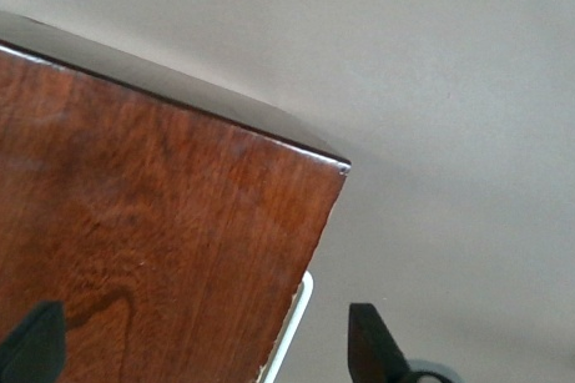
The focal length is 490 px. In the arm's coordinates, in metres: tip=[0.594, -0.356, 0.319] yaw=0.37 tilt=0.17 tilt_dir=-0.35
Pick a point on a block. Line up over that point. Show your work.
Block: at (30, 164)
Where the gripper would land: (191, 215)
Gap right in the image ≈ -0.084 m
Gap up in the image ≈ 0.034 m
Image right, in the arm's axes = (cos(yaw), sin(yaw)) = (cos(0.37), sin(0.37)) = (0.932, 0.362)
Image up, in the arm's axes = (-sin(yaw), cos(yaw)) = (-0.362, 0.932)
Move = gap right × image right + gap up × image up = -0.084 × (0.932, 0.362) + 0.034 × (-0.362, 0.932) = (-0.091, 0.001) m
Target = tip + move = (0.594, -0.356) + (-0.091, 0.001) = (0.503, -0.355) m
Length of the move = √((-0.091)² + 0.001²) = 0.091 m
Lined up before moving (within 0.02 m)? 0.091 ≥ 0.02, so no
